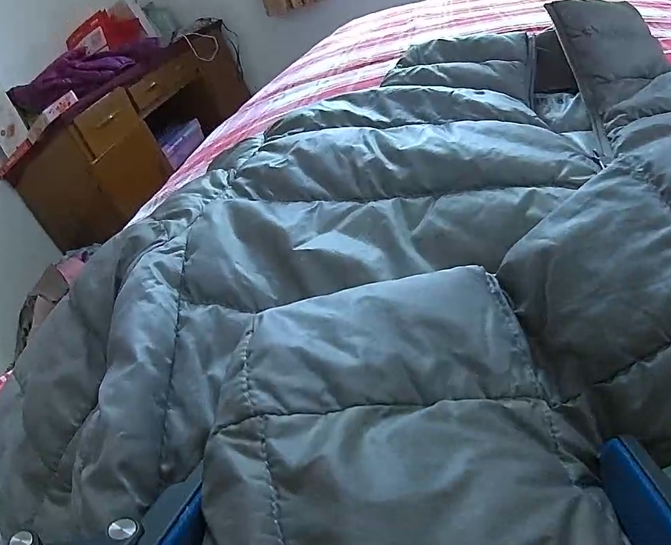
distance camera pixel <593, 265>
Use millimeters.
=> Looks like 97 mm.
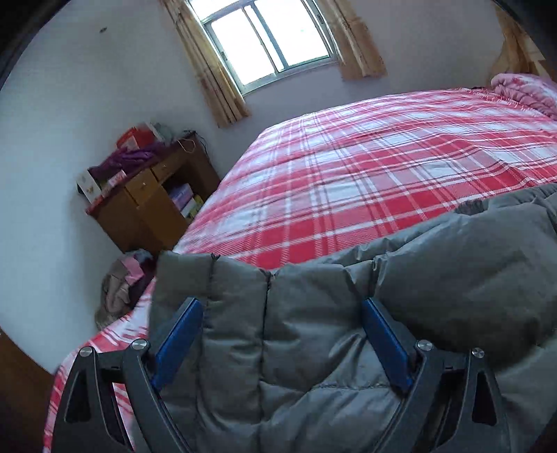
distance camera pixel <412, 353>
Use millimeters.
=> Looks like 60 mm.
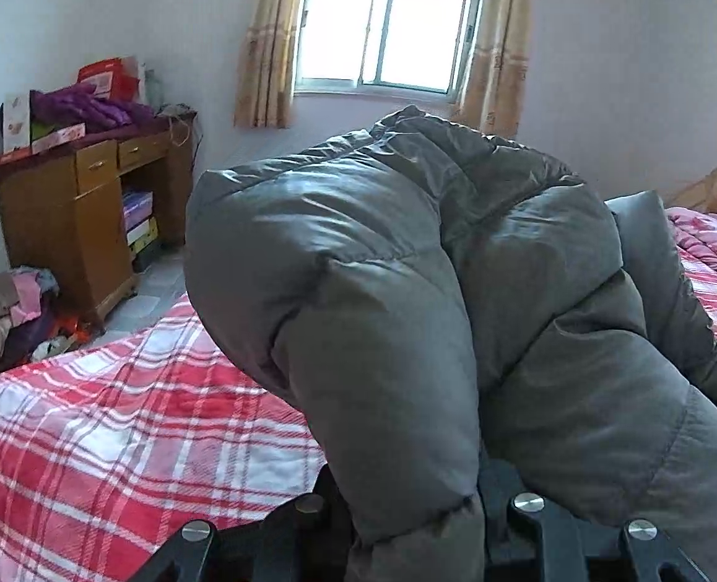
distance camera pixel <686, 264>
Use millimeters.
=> Looks like 918 mm.
